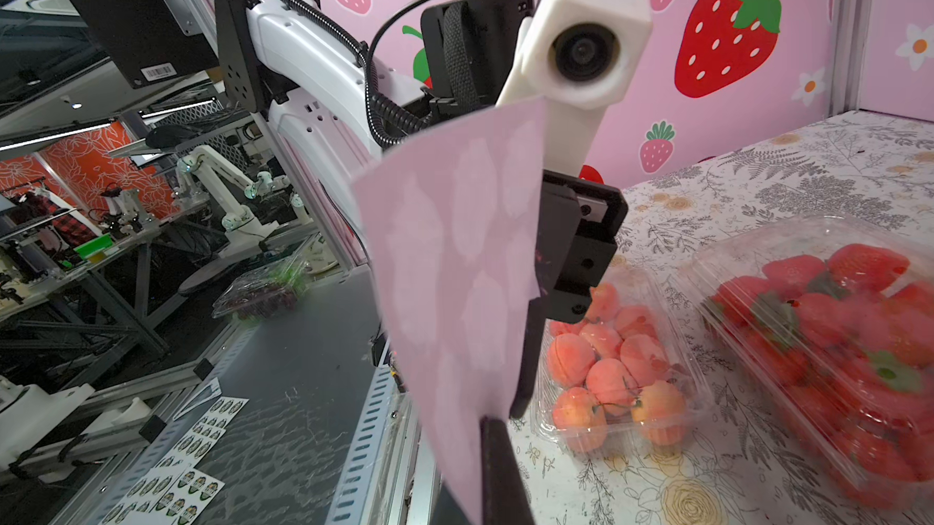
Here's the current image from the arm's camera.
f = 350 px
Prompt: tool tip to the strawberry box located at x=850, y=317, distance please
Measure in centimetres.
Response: 31.5

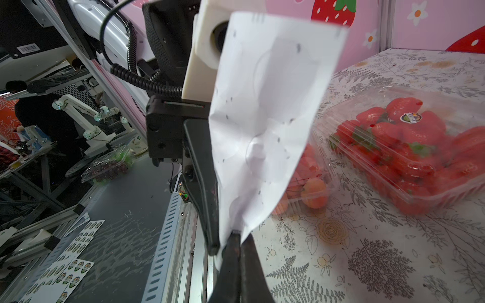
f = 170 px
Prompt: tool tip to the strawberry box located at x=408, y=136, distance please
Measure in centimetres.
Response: 28.5

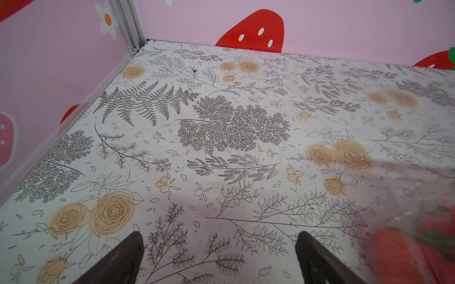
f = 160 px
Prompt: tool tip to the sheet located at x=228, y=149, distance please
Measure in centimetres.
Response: 13.0

